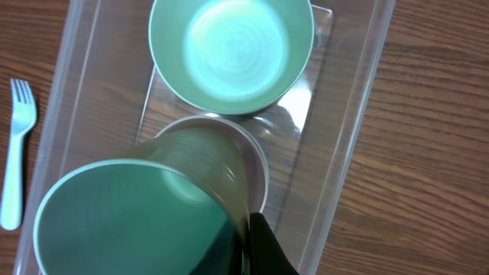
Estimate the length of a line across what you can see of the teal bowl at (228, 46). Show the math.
Actual size ≈ 11.4 cm
Opposite edges: (152, 57), (309, 57)
Size in pixels = 309 - 152 = 157 px
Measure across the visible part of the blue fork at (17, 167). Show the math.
Actual size ≈ 15.9 cm
Opposite edges: (13, 229), (25, 81)
Size in pixels = √((25 - 13)² + (229 - 81)²) = 148 px
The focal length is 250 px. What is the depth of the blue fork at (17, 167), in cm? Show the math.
Distance = focal length × actual size / size in pixels = 250 × 15.9 / 148 = 26.9 cm
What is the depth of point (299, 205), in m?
0.245
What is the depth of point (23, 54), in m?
0.258
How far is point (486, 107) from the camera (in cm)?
22.8
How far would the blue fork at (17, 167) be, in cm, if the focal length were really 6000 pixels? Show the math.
Distance = focal length × actual size / size in pixels = 6000 × 15.9 / 148 = 644.6 cm
